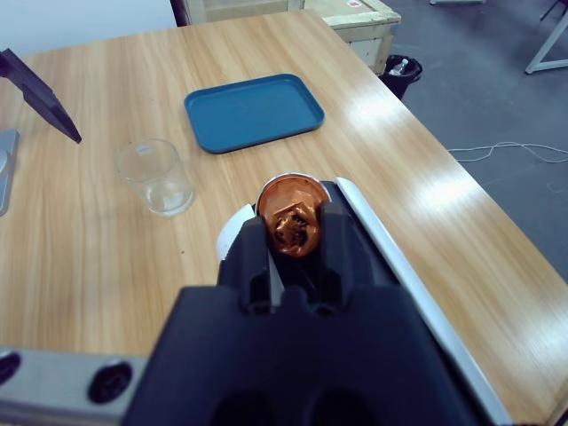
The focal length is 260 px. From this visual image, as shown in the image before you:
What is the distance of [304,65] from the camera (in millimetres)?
583

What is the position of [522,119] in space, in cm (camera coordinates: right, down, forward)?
(153.6, -70.7, 172.0)

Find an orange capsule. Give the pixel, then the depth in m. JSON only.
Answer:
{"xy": [291, 221], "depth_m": 0.113}

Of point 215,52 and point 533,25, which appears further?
point 533,25

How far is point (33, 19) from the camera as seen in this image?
0.557 m

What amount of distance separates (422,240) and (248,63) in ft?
1.678

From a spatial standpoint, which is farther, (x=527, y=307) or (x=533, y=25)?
(x=533, y=25)

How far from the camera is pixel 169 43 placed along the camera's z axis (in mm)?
607

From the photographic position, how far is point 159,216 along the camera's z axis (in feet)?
1.250

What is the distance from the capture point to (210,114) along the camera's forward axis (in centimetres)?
49.0

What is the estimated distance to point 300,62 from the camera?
0.589 metres

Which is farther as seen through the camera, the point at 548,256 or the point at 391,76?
the point at 391,76

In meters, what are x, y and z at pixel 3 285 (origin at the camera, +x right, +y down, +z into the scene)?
(-0.365, 0.076, 0.319)

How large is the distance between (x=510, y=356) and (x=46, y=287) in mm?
567

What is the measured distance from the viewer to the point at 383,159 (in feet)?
1.486

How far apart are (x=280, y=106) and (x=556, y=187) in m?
1.740

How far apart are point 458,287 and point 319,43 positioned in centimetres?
61.1

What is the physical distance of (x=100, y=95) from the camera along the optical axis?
0.505 meters
